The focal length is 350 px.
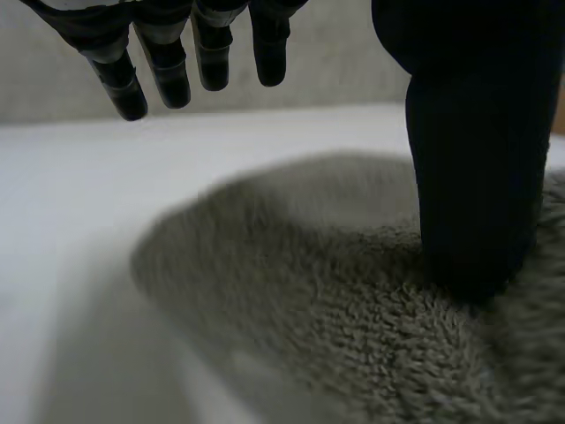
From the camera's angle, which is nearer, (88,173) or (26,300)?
(26,300)

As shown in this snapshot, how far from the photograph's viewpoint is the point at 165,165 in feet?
1.582

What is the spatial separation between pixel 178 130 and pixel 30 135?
0.223 m

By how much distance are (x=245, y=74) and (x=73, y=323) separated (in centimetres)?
60.2

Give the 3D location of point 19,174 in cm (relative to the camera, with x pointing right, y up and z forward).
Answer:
(-32.7, 5.0, 42.6)

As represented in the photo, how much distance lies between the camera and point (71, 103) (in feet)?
1.927

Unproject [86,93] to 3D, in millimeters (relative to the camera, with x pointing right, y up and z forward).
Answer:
(-340, 210, 592)

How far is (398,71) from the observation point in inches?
35.80

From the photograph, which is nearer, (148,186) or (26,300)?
(26,300)

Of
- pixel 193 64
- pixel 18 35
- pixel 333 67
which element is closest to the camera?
pixel 18 35

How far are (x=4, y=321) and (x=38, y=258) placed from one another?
73mm

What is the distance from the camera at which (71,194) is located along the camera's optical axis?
396mm

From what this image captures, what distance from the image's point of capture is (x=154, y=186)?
42.6cm

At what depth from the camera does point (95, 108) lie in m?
0.608

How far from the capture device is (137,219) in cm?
36.4

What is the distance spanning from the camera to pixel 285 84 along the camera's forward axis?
0.765 metres

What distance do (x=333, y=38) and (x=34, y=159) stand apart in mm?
637

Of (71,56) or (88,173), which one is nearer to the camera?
(88,173)

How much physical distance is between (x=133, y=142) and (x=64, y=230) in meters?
0.244

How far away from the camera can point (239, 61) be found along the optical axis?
2.292 feet

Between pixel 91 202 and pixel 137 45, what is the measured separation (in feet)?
1.174

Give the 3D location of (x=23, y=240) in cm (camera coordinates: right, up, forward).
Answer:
(-24.3, -2.4, 32.0)

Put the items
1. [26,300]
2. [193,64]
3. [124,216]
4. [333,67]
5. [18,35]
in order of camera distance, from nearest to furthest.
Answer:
1. [26,300]
2. [124,216]
3. [18,35]
4. [193,64]
5. [333,67]
